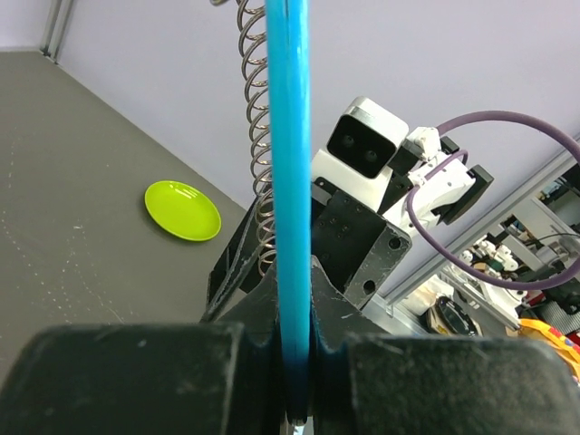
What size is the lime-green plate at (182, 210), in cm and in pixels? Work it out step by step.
Physical size ≈ 15.2 cm
Edges: (145, 192), (220, 229)
Size in the image = sqrt((220 - 145)^2 + (229 - 192)^2) = 84 px
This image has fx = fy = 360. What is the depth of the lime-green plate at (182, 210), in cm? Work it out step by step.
Distance from the camera = focal length * physical size / size in the image = 360 * 15.2 / 84 = 65.1 cm
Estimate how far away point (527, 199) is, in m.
0.711
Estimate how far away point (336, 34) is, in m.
0.678
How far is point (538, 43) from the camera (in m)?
0.622
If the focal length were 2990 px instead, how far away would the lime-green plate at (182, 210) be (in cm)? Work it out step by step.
Distance from the camera = focal length * physical size / size in the image = 2990 * 15.2 / 84 = 541.0 cm
